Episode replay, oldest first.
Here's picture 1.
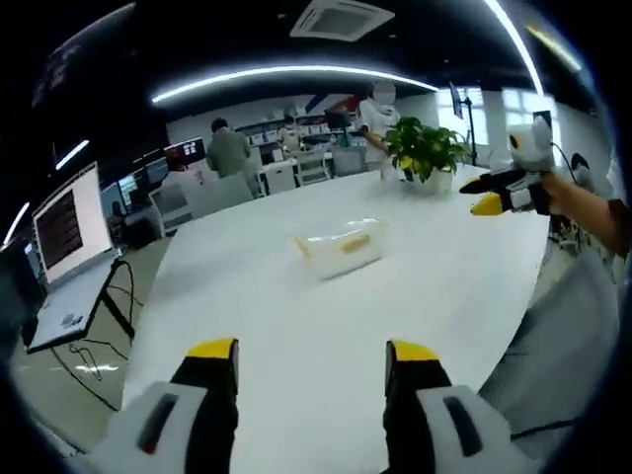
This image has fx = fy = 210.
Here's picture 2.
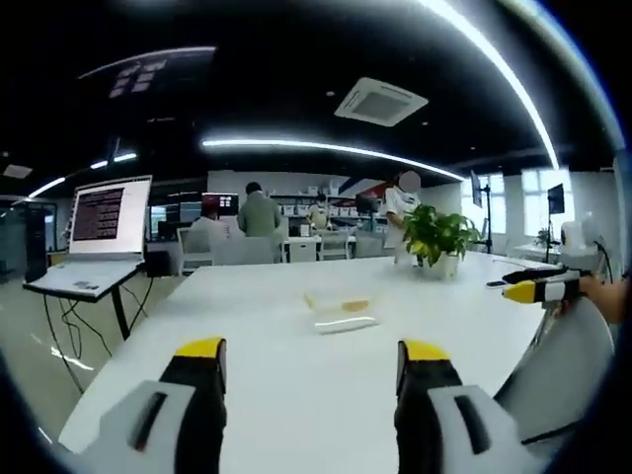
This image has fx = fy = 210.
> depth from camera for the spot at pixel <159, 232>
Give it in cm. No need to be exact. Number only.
393
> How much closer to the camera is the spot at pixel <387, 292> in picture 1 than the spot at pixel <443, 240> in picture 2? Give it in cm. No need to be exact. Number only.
41
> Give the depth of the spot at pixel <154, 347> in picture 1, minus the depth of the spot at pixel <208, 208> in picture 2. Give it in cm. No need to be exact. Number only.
-241
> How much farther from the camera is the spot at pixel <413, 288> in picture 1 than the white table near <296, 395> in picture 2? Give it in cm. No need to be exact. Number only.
10
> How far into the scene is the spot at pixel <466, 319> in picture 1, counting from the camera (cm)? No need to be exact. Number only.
24
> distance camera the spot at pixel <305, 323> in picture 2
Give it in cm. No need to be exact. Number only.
47
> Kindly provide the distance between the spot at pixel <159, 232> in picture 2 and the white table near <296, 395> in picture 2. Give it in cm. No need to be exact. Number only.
517
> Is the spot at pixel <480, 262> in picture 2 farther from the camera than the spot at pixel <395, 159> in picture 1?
yep
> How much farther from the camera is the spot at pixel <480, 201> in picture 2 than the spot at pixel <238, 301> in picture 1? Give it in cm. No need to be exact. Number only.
146
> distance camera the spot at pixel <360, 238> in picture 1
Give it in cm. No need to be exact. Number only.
40
